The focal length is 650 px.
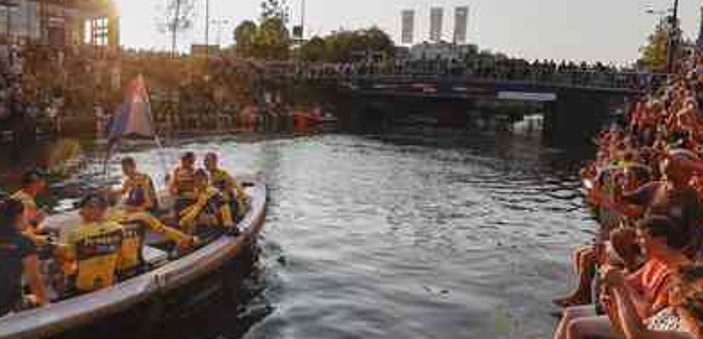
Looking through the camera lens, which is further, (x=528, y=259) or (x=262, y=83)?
(x=262, y=83)

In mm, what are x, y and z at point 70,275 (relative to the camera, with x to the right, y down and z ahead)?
(-3072, 1163, 6769)

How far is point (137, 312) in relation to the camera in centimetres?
692

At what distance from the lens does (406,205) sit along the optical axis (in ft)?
58.5

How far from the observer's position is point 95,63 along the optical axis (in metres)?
35.7

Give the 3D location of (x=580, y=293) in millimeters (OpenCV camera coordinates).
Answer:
(2754, 1518, 8547)

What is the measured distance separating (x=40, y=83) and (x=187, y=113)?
29.3 ft

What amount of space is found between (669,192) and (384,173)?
18861 millimetres

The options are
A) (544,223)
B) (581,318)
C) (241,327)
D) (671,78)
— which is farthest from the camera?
(671,78)

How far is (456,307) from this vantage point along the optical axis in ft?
31.6

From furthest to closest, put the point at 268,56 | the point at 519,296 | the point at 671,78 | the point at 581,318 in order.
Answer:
1. the point at 268,56
2. the point at 671,78
3. the point at 519,296
4. the point at 581,318

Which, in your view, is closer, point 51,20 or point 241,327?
point 241,327

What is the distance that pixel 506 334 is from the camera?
8701 mm

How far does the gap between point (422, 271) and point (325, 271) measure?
5.48 ft

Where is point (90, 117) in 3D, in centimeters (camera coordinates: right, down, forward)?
(-1311, -261, 3106)

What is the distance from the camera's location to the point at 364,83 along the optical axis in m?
54.3

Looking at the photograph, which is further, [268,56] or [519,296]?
[268,56]

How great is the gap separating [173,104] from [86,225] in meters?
31.8

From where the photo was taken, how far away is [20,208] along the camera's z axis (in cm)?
586

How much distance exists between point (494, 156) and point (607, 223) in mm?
23030

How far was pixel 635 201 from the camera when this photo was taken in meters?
7.50

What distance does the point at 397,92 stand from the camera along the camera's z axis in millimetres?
51600

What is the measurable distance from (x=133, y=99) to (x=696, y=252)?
10.3m
